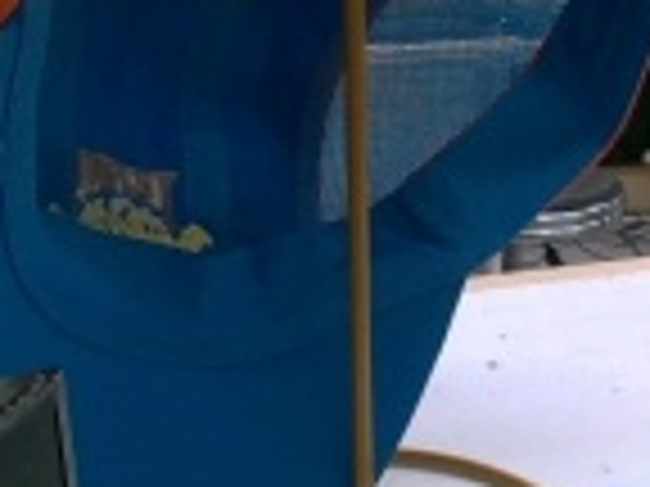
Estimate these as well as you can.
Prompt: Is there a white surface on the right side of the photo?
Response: Yes, there is.

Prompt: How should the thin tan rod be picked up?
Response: Grip it gently around its shaft and avoid bending it, since it looks slender.

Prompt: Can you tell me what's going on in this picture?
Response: It's a blurry close-up of a large blue item with a curved opening, a thin tan rod running up and down in front of it, and a white surface to the right.

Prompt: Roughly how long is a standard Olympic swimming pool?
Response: An Olympic swimming pool is 50 metres long.

Prompt: what depth is point x=155, y=403 at
In mm, please. Roughly is fine. Number only.
Response: 250

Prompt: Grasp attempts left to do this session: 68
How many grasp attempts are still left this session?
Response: There are 68 grasp attempts left this session.

